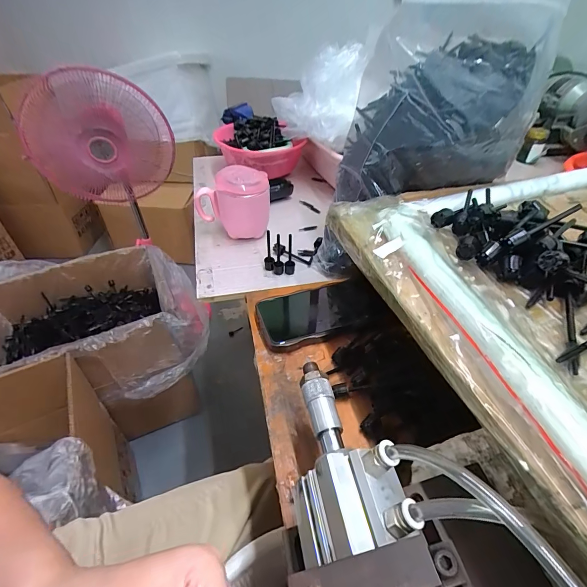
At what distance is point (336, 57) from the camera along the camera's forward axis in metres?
0.562

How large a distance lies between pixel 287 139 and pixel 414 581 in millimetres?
669

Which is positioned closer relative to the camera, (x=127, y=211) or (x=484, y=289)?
(x=484, y=289)

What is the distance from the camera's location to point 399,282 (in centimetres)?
26.3

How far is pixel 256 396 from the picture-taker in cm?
114.4

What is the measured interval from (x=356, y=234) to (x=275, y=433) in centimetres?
20.0

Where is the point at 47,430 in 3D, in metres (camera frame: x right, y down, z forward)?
(-0.560, 0.312, 0.768)

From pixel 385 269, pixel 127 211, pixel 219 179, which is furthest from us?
pixel 127 211

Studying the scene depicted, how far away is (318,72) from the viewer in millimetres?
582

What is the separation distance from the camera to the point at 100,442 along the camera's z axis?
85.7 centimetres

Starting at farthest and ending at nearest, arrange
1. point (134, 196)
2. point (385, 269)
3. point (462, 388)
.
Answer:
1. point (134, 196)
2. point (385, 269)
3. point (462, 388)

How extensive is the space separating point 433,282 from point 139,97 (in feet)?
2.829

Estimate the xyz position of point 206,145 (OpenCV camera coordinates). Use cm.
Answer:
(-38.3, -65.3, 148.6)

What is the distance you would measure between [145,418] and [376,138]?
919 mm

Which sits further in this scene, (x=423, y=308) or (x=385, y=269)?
(x=385, y=269)

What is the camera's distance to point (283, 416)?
0.326 meters

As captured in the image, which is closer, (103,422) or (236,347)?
(103,422)

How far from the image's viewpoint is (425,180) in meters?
0.383

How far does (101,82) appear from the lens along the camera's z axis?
77.1cm

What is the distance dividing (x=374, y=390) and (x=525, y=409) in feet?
0.543

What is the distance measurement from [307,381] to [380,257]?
0.392 feet

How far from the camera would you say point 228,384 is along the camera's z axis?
116.4 cm

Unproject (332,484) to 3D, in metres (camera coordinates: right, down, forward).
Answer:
(0.023, 0.112, 0.197)
